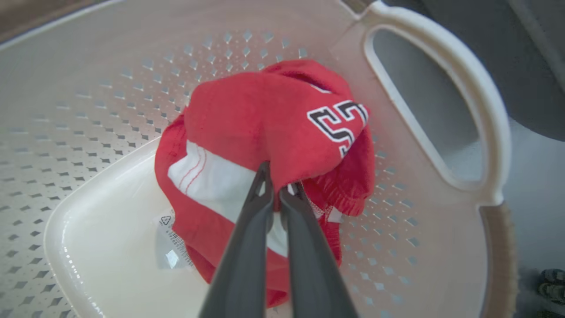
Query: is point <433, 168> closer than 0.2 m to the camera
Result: Yes.
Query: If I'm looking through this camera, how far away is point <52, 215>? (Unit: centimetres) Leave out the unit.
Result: 17.6
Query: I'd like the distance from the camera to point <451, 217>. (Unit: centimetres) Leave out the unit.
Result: 11.2
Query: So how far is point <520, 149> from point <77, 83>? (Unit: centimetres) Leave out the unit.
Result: 51.6
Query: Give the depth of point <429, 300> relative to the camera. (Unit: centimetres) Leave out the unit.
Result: 11.4
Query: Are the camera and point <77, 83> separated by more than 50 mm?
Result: Yes.
